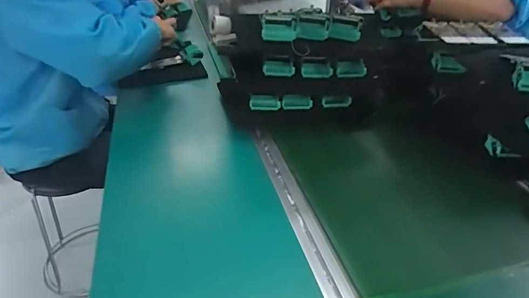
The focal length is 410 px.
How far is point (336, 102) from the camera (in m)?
0.95
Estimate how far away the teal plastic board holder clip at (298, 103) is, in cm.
94.9
